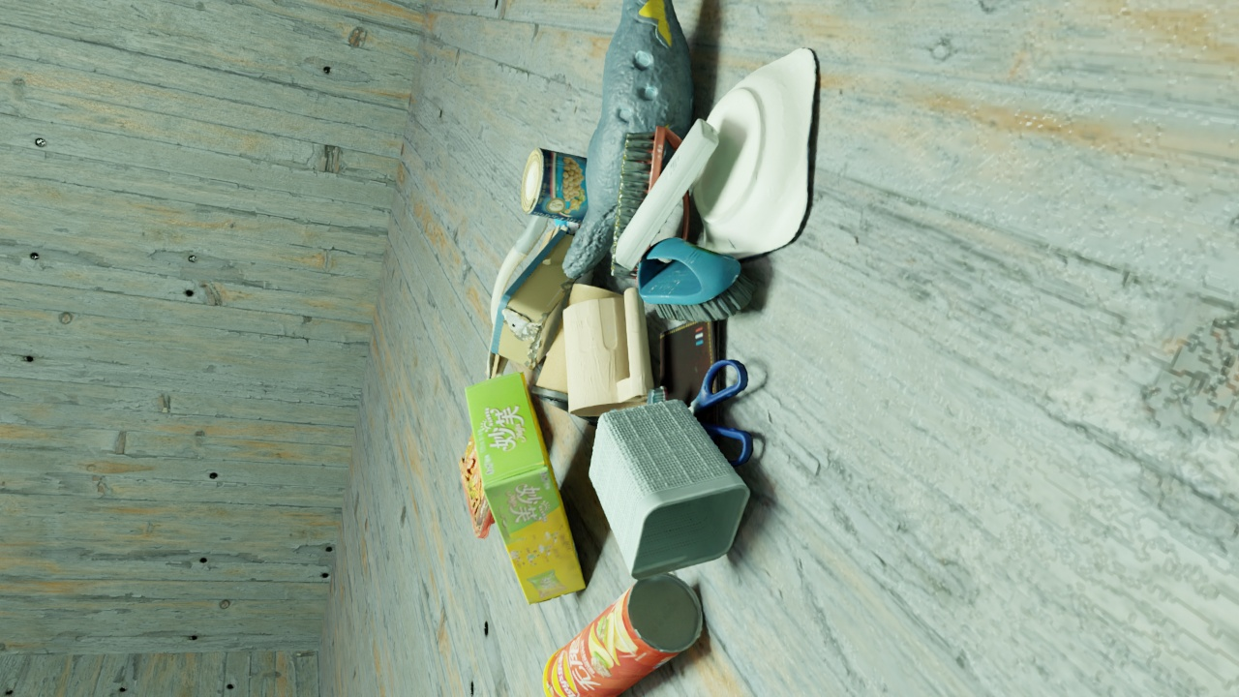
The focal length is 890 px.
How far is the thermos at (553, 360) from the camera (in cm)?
95.9
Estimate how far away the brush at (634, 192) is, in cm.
82.0
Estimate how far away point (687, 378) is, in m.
0.783
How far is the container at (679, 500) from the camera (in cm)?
71.5
